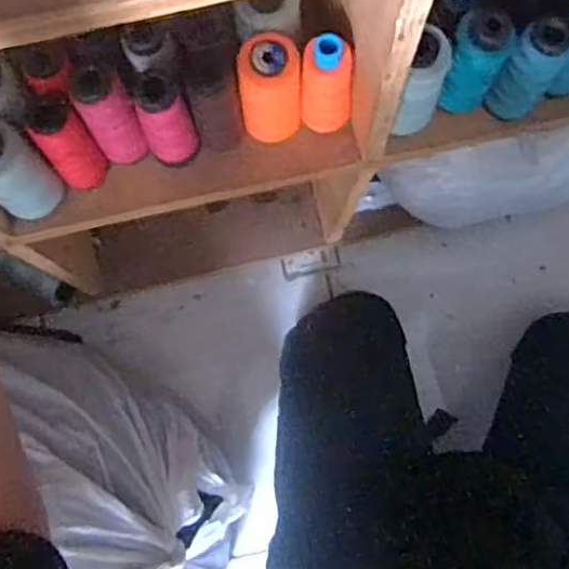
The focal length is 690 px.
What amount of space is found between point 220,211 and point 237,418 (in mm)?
296

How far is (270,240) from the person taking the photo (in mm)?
996

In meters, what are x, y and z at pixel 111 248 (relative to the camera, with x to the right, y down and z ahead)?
(-0.238, -0.050, 0.960)

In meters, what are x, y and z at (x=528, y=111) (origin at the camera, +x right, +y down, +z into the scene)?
(0.222, -0.157, 0.627)

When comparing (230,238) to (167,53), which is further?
(230,238)

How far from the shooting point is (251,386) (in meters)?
0.997

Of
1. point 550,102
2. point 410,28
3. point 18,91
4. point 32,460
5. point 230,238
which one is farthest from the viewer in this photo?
point 230,238

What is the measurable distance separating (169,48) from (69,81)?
0.269 ft

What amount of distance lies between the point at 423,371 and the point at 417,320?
0.076 m

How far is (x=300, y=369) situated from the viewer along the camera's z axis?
0.817 metres

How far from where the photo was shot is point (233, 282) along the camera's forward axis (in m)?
0.989

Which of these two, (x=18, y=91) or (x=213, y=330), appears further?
(x=213, y=330)

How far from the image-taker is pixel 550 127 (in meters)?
0.661

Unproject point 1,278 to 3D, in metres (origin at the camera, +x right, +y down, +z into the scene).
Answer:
(-0.374, -0.008, 0.922)

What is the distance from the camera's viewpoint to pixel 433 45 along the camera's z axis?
539mm

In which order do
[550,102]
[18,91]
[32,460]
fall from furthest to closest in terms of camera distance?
[32,460] → [550,102] → [18,91]

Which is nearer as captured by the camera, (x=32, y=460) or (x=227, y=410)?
(x=32, y=460)

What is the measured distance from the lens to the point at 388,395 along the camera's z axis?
798 mm

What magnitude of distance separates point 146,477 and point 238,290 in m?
0.305

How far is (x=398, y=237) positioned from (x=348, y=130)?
1.270 ft

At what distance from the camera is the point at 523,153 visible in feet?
2.307

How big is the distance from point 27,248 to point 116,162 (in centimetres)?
13.3

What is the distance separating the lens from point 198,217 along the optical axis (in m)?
0.963
